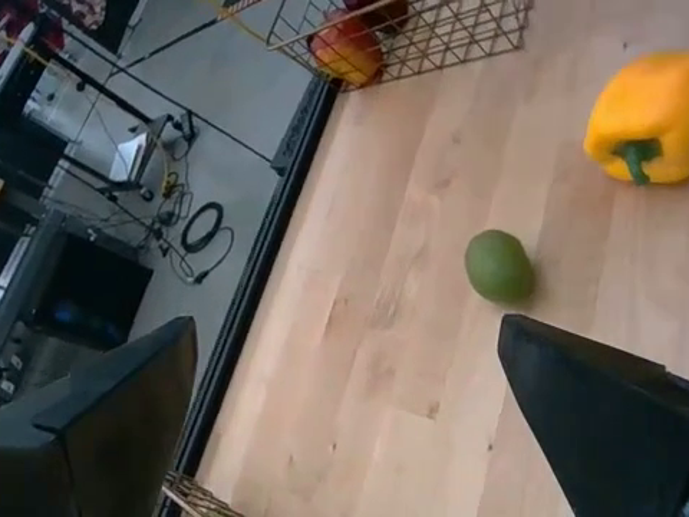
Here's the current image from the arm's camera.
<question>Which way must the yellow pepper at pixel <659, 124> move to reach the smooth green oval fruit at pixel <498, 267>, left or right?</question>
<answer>Left</answer>
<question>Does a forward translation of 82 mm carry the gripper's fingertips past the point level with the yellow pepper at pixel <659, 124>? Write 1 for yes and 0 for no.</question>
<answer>0</answer>
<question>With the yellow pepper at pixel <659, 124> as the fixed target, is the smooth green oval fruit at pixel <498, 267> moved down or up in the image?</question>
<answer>Up</answer>
